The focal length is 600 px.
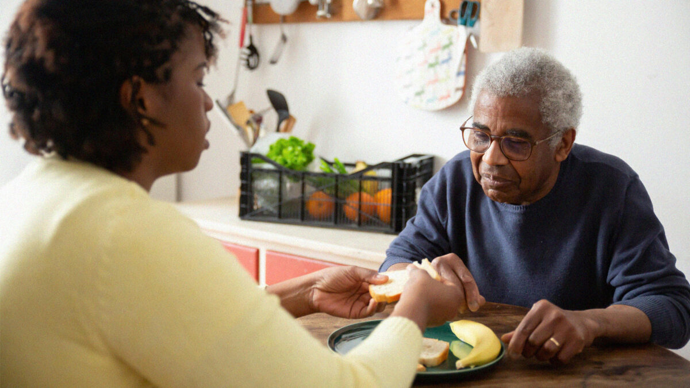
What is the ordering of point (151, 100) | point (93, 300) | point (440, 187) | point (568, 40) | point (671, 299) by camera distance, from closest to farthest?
point (93, 300), point (151, 100), point (671, 299), point (440, 187), point (568, 40)

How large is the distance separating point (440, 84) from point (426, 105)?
11cm

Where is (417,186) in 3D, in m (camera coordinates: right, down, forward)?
(0.31, -0.03, 2.57)

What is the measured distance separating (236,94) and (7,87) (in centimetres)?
241

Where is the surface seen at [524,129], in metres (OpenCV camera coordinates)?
(0.46, -0.17, 1.56)

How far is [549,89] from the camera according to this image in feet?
5.09

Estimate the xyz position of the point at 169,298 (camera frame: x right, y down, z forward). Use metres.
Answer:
(-0.20, 0.12, 0.70)

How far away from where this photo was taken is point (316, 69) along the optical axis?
2.97m

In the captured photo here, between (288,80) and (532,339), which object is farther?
(288,80)

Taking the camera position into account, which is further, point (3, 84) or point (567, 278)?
point (567, 278)

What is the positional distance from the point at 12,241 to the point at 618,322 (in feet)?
3.81

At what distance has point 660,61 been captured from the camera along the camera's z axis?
6.67 ft

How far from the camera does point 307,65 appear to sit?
3.00m

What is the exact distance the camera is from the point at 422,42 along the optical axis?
2.54 m

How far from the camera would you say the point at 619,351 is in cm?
126

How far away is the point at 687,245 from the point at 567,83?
850 millimetres

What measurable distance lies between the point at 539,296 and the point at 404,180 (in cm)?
81

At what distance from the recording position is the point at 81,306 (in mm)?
692

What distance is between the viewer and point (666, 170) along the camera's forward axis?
2053mm

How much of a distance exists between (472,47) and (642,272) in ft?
4.20

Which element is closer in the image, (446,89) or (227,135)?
(446,89)

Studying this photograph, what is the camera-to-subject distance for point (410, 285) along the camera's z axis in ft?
3.42

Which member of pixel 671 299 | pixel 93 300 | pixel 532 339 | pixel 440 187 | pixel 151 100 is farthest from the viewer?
pixel 440 187
